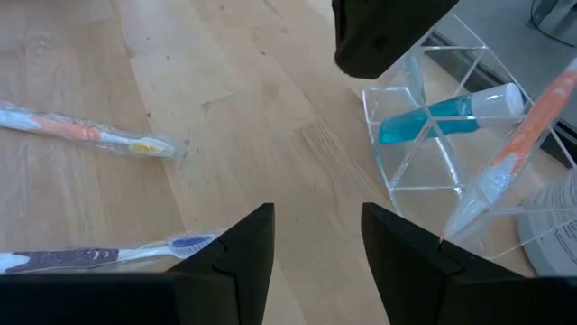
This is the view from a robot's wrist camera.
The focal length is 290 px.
Side of the toothbrush at <496, 179> with respect to the end effector: left or right?
Right
